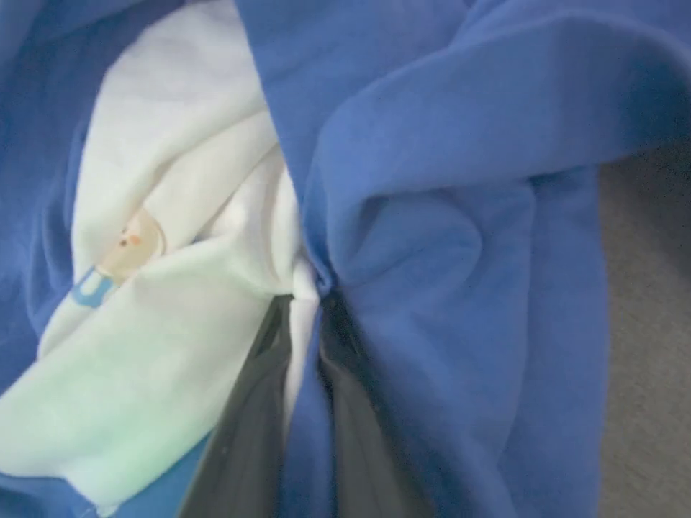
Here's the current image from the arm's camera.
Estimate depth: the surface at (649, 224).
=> 5.2 in.
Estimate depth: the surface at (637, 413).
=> 4.7 in.
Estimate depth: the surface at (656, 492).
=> 4.5 in.
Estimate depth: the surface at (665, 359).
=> 4.8 in.
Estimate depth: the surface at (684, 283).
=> 5.0 in.
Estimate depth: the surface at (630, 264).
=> 5.1 in.
